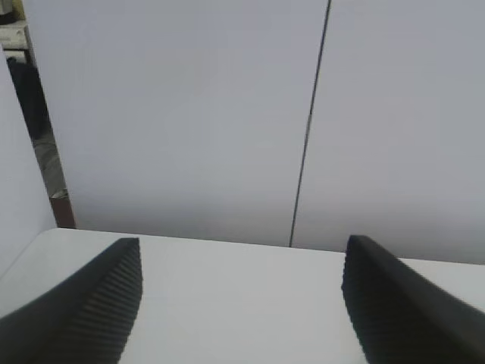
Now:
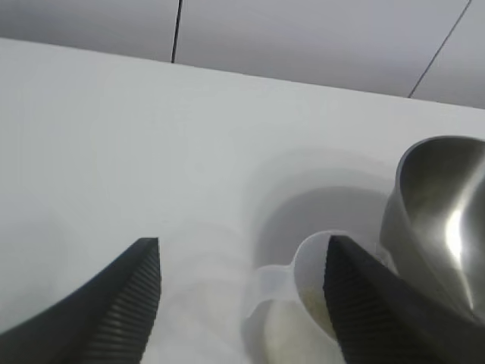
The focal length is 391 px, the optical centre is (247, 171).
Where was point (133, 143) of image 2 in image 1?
[269, 330]
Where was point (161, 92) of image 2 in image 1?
[287, 276]
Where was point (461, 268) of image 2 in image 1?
out of view
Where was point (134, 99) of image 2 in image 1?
[268, 285]
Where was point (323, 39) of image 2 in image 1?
[425, 211]
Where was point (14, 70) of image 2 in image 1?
[190, 264]
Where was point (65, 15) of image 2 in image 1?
[220, 208]
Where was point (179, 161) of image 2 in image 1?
[302, 348]
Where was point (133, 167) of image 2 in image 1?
[269, 354]
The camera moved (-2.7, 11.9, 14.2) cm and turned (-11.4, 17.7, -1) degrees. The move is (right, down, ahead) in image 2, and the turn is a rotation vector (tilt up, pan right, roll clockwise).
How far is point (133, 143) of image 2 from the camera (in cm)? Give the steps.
In image 1: (269, 330)
Lens distortion: small
With the camera's turn undone = (269, 330) rotated by (11.4, -17.7, 1) degrees = (146, 247)
Disparity in y = 247 − 143 = 104 px
Pixels from centre = 247 − 171 = 76 px
Depth = (focal length × move down − pixels from centre × move ahead) / disparity = (391 × 11.9 − 76 × 14.2) / 104 = (4652.9 − 1079.2) / 104 = 3573.7 / 104 = 34.4 cm
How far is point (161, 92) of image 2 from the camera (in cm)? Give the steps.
In image 1: (287, 276)
Lens distortion: small
With the camera's turn undone = (287, 276) rotated by (11.4, -17.7, 1) degrees = (164, 196)
Disparity in y = 196 − 92 = 104 px
Pixels from centre = 196 − 171 = 25 px
Depth = (focal length × move down − pixels from centre × move ahead) / disparity = (391 × 11.9 − 25 × 14.2) / 104 = (4652.9 − 355) / 104 = 4297.9 / 104 = 41.3 cm
